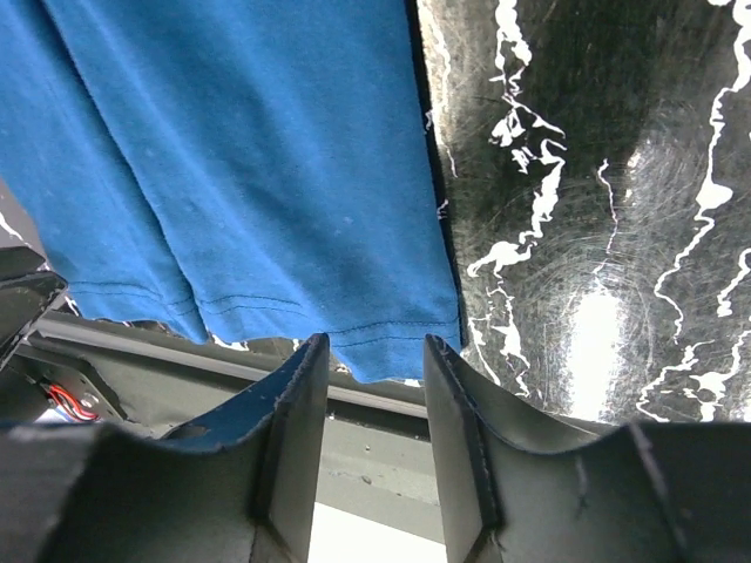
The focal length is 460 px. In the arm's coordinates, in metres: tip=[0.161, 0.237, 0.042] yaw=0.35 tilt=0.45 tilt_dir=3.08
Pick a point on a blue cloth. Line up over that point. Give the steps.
Blue cloth: at (215, 161)
Going straight down, the gripper lands at: (402, 300)
Error right in the image ≈ -0.067 m
Error up in the image ≈ 0.045 m
Image right, in the arm's axes = (cos(yaw), sin(yaw)) = (cos(0.35), sin(0.35)) = (0.939, 0.343)
Image up, in the arm's axes = (-sin(yaw), cos(yaw)) = (-0.343, 0.939)
Move = error right × image right + error up × image up = -0.067 × (0.939, 0.343) + 0.045 × (-0.343, 0.939) = (-0.078, 0.019) m
New position = tip + move = (0.161, 0.237) + (-0.078, 0.019) = (0.083, 0.256) m
Length of the move = √((-0.078)² + 0.019²) = 0.080 m
Lined up to begin with (within 0.02 m)? 0.080 ≥ 0.02, so no
